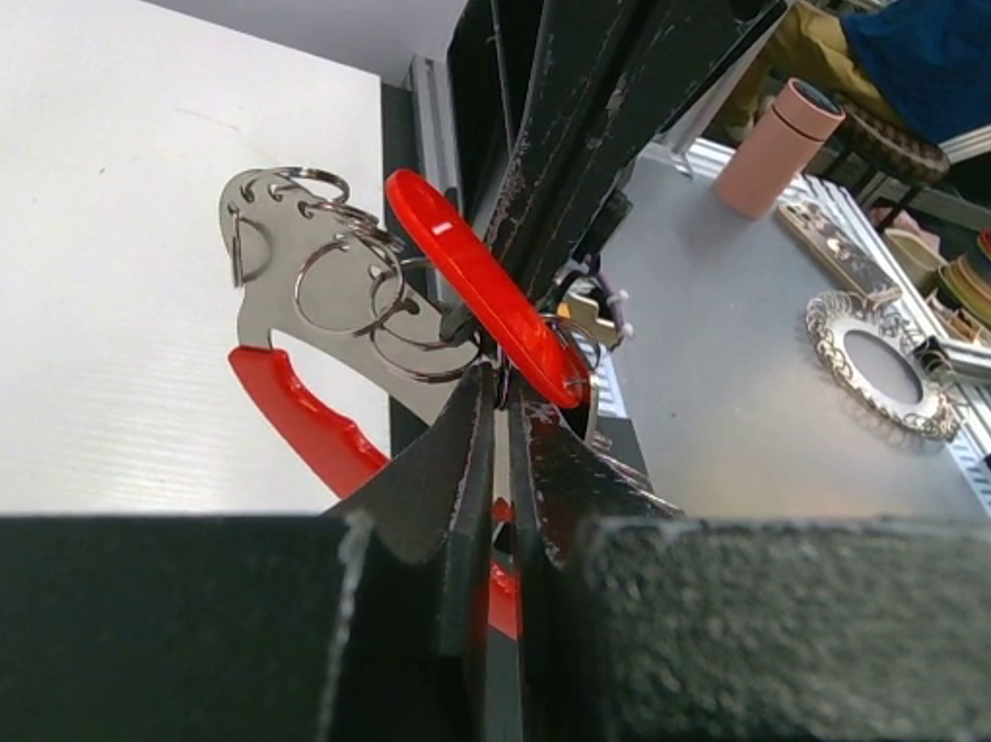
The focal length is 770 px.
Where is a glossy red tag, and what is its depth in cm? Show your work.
Location: (488, 294)
Opposite edges: (391, 175), (580, 402)
Span in the image = √((580 - 391)² + (402 - 175)²) = 295 px
True span ≈ 5.2 cm
Distance from the camera = focal length · true span / span in the image = 770 · 5.2 / 295 = 13.6 cm
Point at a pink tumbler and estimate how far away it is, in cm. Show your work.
Location: (776, 148)
Opposite edges: (728, 207), (819, 94)
Span in the image = √((819 - 728)² + (207 - 94)²) = 145 px
True span ≈ 13.9 cm
Distance from the camera = focal length · true span / span in the image = 770 · 13.9 / 145 = 73.8 cm
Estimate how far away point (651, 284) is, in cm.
62.9
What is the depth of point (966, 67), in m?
1.59
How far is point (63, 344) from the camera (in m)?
0.37
